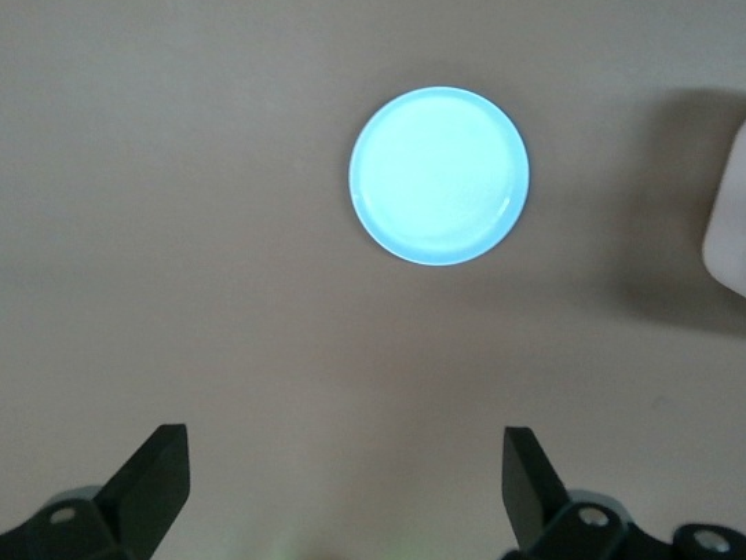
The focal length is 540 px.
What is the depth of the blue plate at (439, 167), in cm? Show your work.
True size: about 18.7 cm
Opposite edges: (350, 176), (529, 176)
Apparent size = 529 - 350 = 179 px
Depth = focal length * true size / apparent size = 540 * 18.7 / 179 = 56.4 cm
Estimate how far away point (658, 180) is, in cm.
56.6
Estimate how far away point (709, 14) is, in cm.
52.8
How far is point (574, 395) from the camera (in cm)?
62.6
